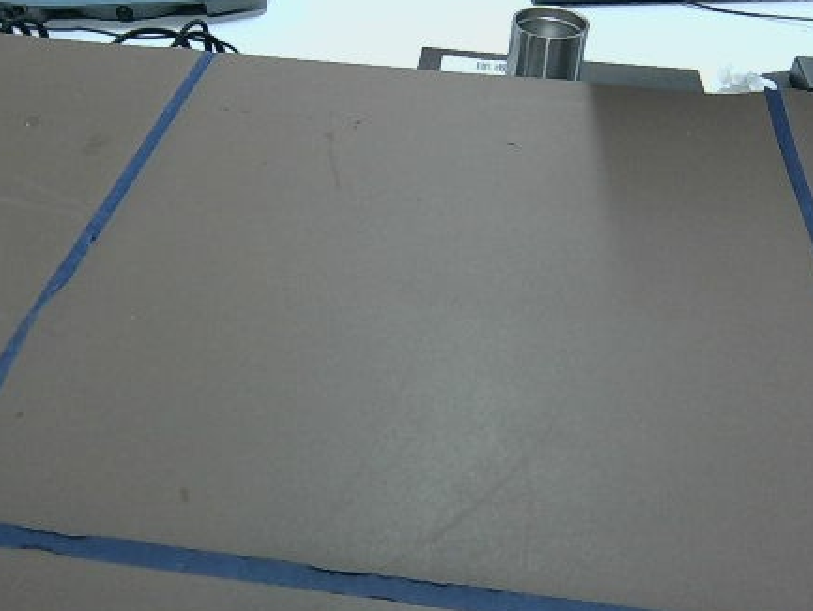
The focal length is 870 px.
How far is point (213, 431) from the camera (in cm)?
37.3
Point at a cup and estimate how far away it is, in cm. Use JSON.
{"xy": [547, 40], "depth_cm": 63.0}
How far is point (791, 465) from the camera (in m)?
0.37
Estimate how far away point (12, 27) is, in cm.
85.5
